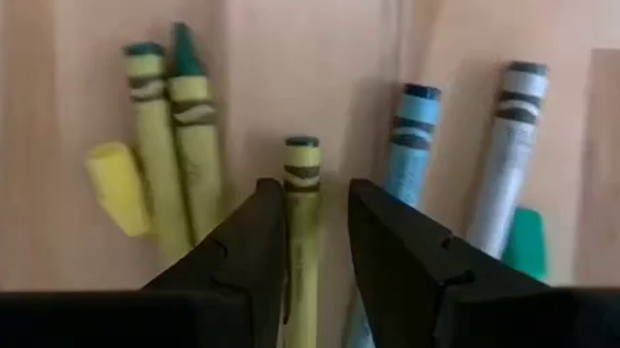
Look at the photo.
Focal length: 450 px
What's the actual width across the yellow stub at column 112, row 167 in cm?
1.1 cm

How far is the green crayon at column 187, row 84 from me, looking through this camera in cm?
10.4 cm

Need depth of the yellow-green crayon at column 145, row 54 from the camera. [cm]
10.3 cm

Tell me the distance from the camera to the yellow stub at column 112, row 167. [cm]
10.4 cm

Could you tell me how long the yellow stub at column 112, row 167 is in the real world in cm?
2.4 cm

